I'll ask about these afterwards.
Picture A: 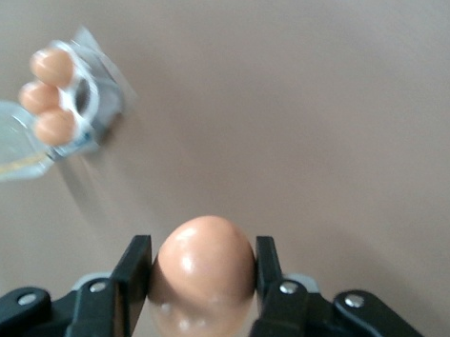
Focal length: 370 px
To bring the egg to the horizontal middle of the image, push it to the right.
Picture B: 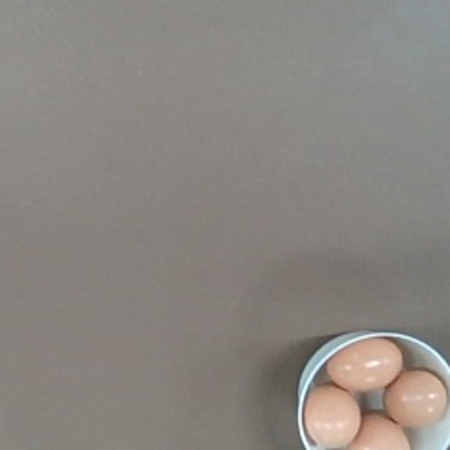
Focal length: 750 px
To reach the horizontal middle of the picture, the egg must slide left.
